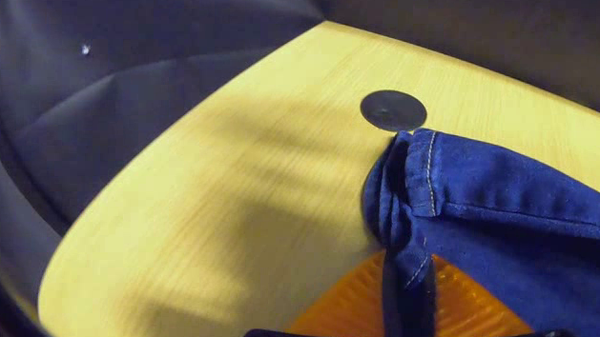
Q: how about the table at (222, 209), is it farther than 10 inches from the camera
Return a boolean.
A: false
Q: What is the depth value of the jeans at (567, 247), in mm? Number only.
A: 131
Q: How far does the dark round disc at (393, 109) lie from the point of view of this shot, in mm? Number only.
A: 235
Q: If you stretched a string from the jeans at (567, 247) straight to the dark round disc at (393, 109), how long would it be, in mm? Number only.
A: 179
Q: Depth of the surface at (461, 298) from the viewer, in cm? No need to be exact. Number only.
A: 10
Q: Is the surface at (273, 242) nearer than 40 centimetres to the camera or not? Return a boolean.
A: true
